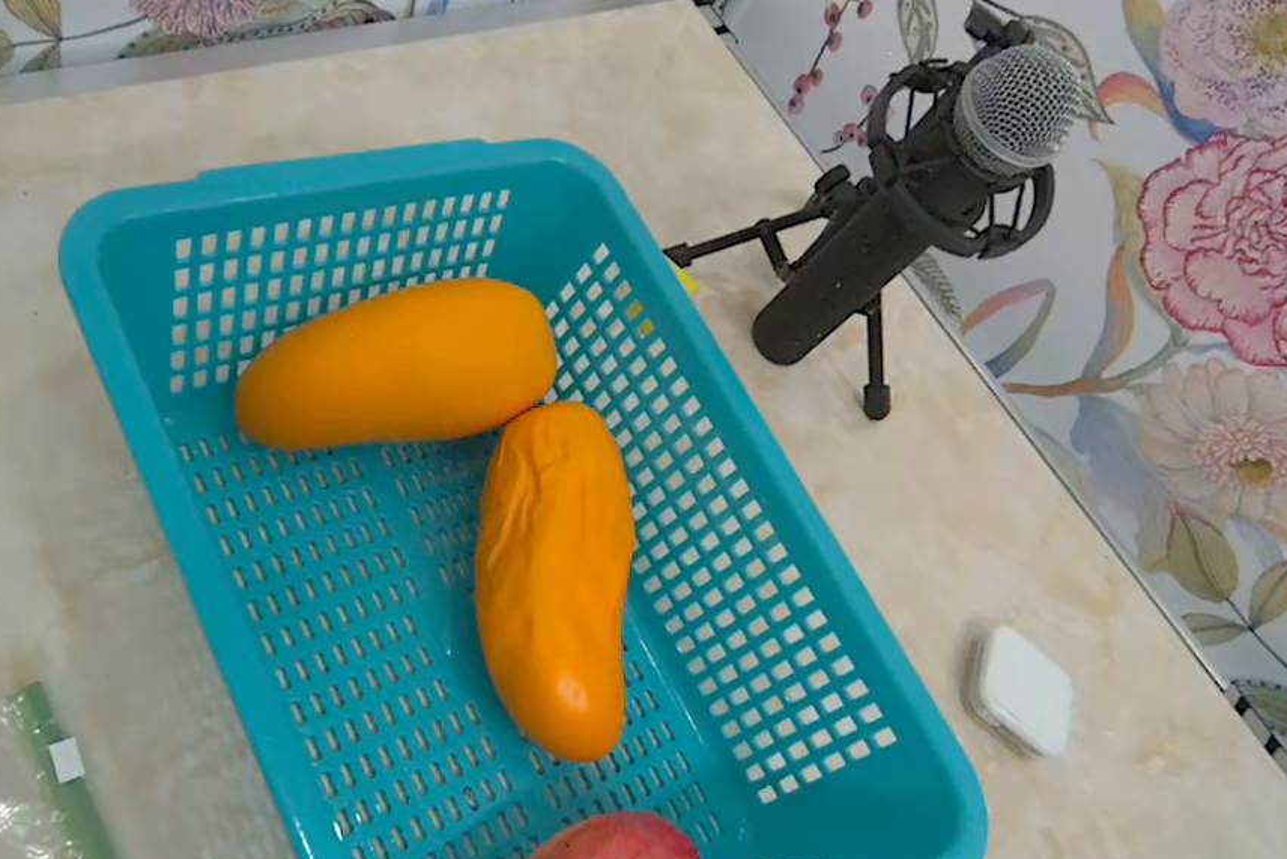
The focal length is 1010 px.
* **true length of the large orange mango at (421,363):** 144 mm
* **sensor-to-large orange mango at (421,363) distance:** 430 mm
